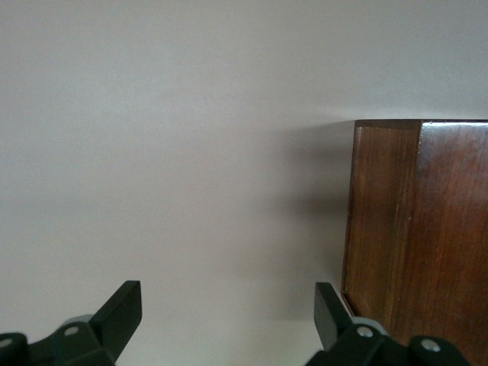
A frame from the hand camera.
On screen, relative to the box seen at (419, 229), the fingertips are lower.
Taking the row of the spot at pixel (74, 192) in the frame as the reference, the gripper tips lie below it.
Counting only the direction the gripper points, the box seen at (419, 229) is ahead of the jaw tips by 7.2in.
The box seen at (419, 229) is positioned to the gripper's right.
